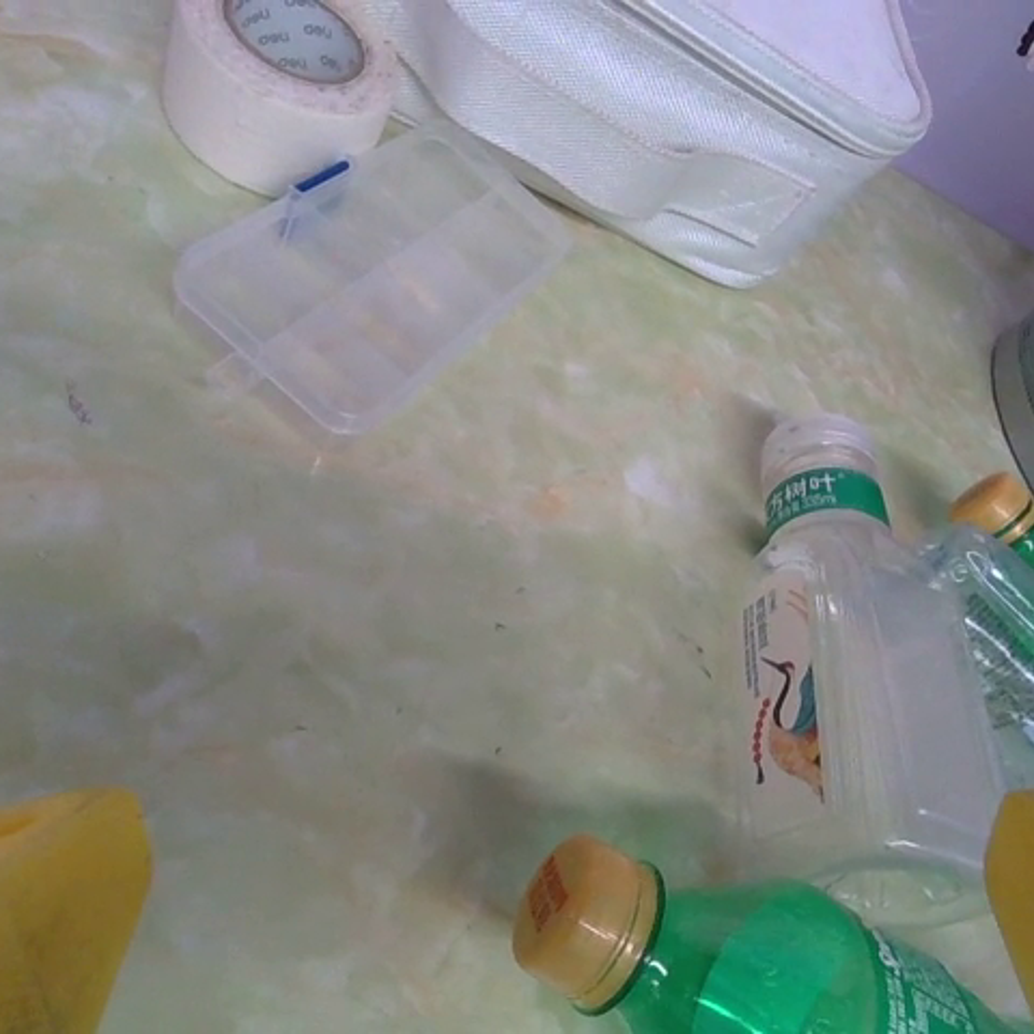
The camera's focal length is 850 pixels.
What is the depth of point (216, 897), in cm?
17.4
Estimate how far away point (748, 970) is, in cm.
16.5
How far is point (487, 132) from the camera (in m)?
0.29
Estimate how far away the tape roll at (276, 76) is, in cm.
25.4
